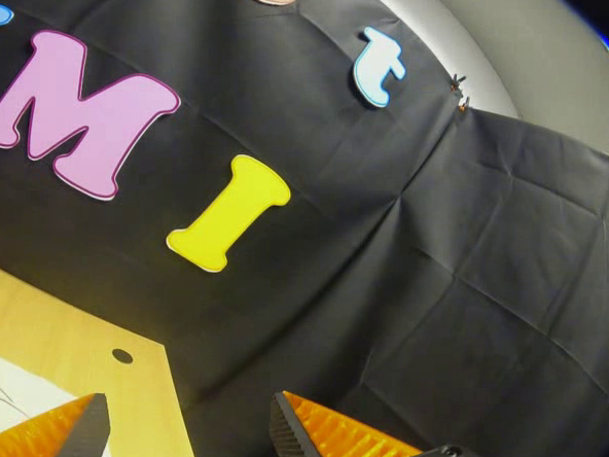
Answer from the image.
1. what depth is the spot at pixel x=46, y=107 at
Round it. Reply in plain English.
The estimated depth of the spot at pixel x=46, y=107 from the camera is 47 centimeters.
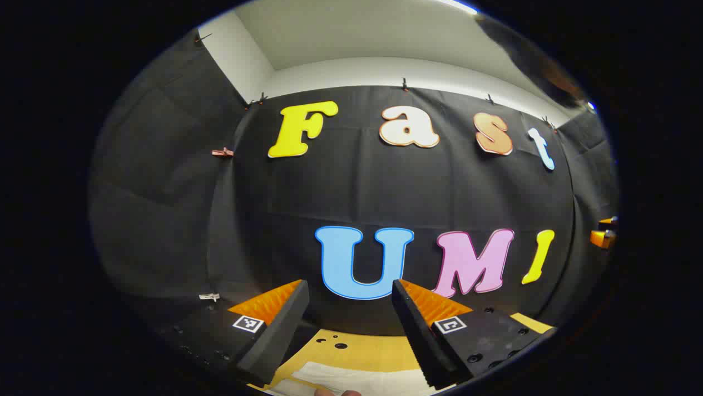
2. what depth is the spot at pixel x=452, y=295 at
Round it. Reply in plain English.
The estimated depth of the spot at pixel x=452, y=295 from the camera is 52 centimeters.
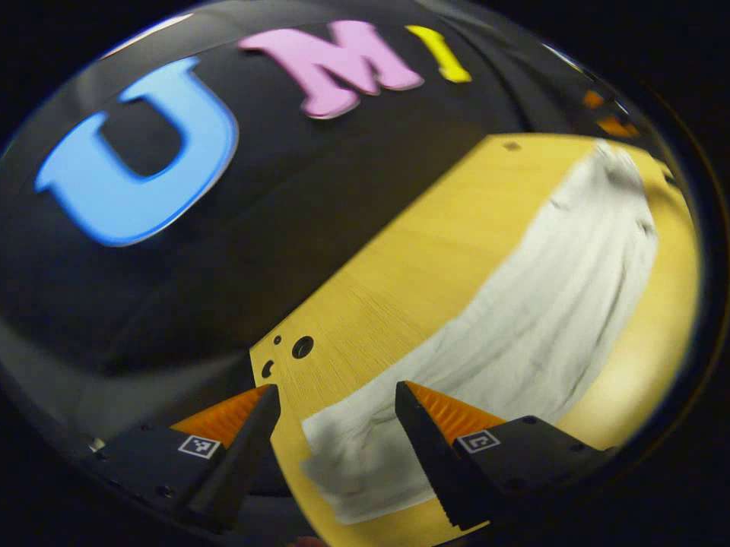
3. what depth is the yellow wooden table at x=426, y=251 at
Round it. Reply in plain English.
The estimated depth of the yellow wooden table at x=426, y=251 from the camera is 45 centimeters.
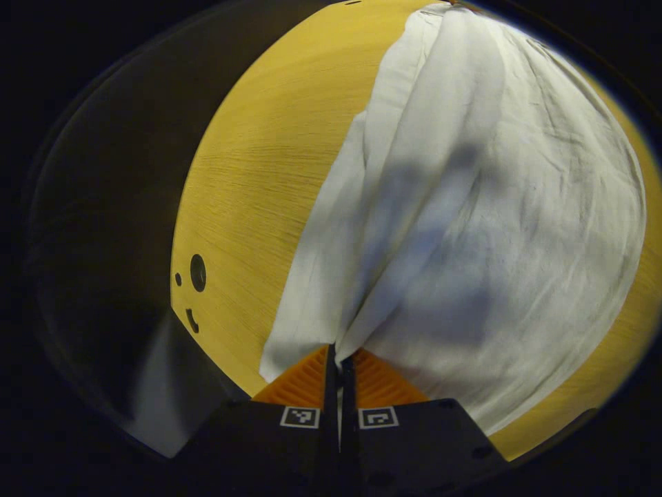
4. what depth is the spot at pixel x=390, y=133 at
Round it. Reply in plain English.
The estimated depth of the spot at pixel x=390, y=133 from the camera is 11 centimeters.
